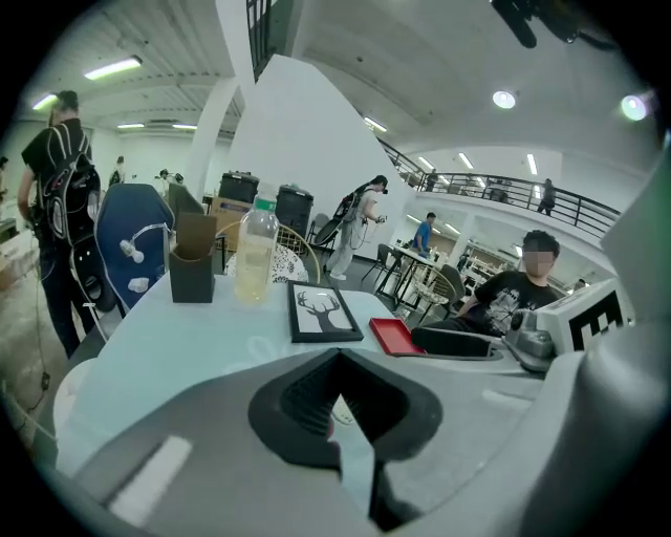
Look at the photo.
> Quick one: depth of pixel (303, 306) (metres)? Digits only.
0.35
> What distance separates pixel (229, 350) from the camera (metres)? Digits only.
0.20
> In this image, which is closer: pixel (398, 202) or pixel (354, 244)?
pixel (354, 244)
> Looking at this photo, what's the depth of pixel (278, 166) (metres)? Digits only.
2.29
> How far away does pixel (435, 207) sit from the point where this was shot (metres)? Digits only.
4.06
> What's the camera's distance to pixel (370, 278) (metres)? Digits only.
2.80
